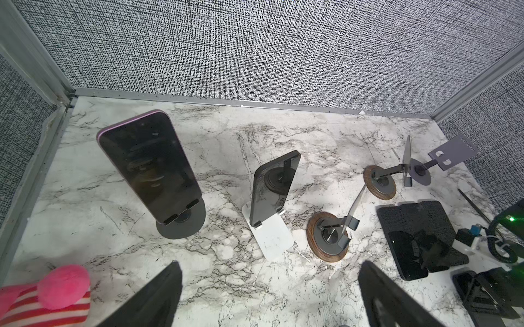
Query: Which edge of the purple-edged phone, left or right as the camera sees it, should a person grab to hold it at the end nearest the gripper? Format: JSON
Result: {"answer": "right"}
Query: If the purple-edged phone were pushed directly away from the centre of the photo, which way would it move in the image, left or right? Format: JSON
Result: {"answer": "left"}
